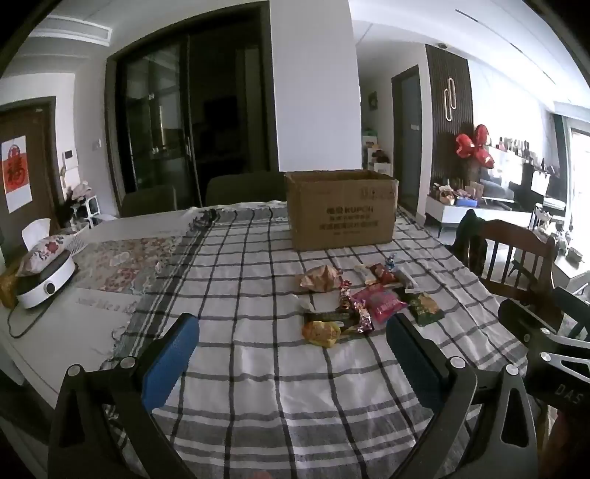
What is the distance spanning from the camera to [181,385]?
0.682 ft

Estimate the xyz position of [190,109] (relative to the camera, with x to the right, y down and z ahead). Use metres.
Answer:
(-0.808, -1.112, 1.407)

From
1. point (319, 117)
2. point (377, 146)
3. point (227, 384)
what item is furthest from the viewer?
point (377, 146)

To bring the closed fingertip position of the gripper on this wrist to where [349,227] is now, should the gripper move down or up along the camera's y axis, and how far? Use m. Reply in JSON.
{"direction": "up", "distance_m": 0.084}

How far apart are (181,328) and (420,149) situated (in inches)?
125.14

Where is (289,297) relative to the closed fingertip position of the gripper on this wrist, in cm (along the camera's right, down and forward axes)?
(-0.4, 3.9, 22.1)

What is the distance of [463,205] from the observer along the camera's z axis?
190.3 cm

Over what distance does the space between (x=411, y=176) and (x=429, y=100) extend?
1.202m

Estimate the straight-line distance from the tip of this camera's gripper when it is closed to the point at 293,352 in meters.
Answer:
0.155

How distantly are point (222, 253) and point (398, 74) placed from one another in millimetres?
3610

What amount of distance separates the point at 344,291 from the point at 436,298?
0.162 meters

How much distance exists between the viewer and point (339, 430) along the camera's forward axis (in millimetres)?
162

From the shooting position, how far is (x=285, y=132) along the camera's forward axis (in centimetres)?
139.7

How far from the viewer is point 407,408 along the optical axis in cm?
16.9

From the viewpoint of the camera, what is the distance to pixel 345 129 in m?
1.382

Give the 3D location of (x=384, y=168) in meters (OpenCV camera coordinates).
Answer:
(1.505, -1.352, 3.329)

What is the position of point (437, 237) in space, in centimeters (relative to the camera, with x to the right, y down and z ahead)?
(154.8, -13.8, 206.0)

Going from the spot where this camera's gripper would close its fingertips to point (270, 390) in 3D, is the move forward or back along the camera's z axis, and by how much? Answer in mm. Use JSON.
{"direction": "forward", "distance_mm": 79}

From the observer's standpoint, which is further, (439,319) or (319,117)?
(319,117)

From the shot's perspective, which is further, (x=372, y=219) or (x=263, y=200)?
(x=263, y=200)

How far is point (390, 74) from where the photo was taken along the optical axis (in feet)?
8.245

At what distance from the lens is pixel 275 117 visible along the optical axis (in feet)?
4.417

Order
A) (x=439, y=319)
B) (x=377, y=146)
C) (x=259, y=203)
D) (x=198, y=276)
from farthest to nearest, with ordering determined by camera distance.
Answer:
1. (x=377, y=146)
2. (x=259, y=203)
3. (x=198, y=276)
4. (x=439, y=319)

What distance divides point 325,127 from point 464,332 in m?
1.490

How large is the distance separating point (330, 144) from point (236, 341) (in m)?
1.480

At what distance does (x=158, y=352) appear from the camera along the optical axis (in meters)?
0.069

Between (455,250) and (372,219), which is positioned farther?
(455,250)
